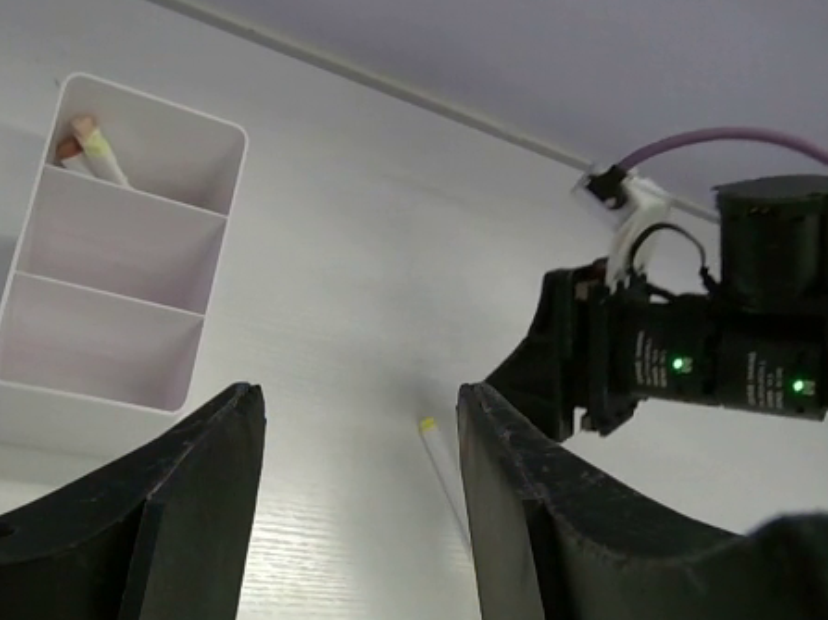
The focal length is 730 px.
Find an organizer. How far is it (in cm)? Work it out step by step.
Pixel: (99, 324)
Edges: (69, 450), (157, 98)
Apparent size = sqrt((157 - 69)**2 + (450 - 98)**2) = 363 px
Actual size ~ 19.4 cm
Distance = focal length * actual size / apparent size = 730 * 19.4 / 363 = 39.0 cm
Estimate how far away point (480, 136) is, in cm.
73.3
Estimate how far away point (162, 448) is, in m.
0.105
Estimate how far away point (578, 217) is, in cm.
73.4
